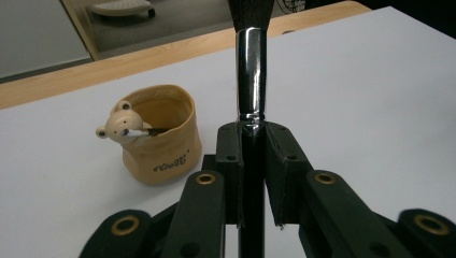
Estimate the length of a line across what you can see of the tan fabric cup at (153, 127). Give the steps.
True span ≈ 9.6 cm
Endpoints: (126, 96), (190, 168)
Span in the image = √((190 − 126)² + (168 − 96)²) = 96 px
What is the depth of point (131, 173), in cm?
23.8
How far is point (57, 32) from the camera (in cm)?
114.6
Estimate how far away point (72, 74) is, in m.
0.394
